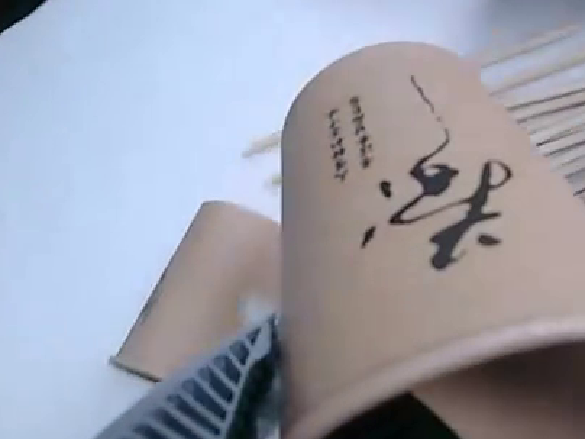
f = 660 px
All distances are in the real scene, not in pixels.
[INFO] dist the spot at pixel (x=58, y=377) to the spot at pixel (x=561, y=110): 291 mm
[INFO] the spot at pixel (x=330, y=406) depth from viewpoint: 97 mm
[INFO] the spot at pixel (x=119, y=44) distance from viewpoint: 401 mm
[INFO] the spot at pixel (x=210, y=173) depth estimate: 358 mm
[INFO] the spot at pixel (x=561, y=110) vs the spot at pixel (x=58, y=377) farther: the spot at pixel (x=58, y=377)
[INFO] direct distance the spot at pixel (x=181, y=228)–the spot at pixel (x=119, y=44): 128 mm
